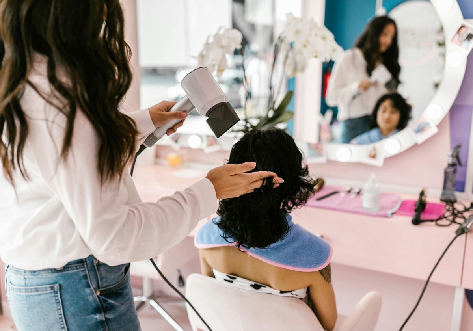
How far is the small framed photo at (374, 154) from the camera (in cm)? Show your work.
Edge pixels: (361, 158), (384, 158)
True span: about 10.3 cm
Span in pixels = 384 - 361 = 23 px
Focal length: about 400 px
Distance = focal length * true span / span in pixels = 400 * 10.3 / 23 = 179.1 cm
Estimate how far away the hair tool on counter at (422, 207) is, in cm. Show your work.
Edge pixels: (423, 189), (432, 221)
True span: about 12.7 cm
Span in pixels = sqrt((432 - 423)^2 + (221 - 189)^2) = 33 px
Distance = focal length * true span / span in pixels = 400 * 12.7 / 33 = 153.9 cm
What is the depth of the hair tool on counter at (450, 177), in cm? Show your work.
Edge pixels: (457, 144), (449, 202)
True span: about 23.6 cm
Span in pixels = sqrt((457 - 449)^2 + (202 - 144)^2) = 59 px
Distance = focal length * true span / span in pixels = 400 * 23.6 / 59 = 160.0 cm
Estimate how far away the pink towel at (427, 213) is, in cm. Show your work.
Edge pixels: (399, 207), (444, 212)
True span: about 17.6 cm
Span in pixels = sqrt((444 - 399)^2 + (212 - 207)^2) = 45 px
Distance = focal length * true span / span in pixels = 400 * 17.6 / 45 = 156.4 cm
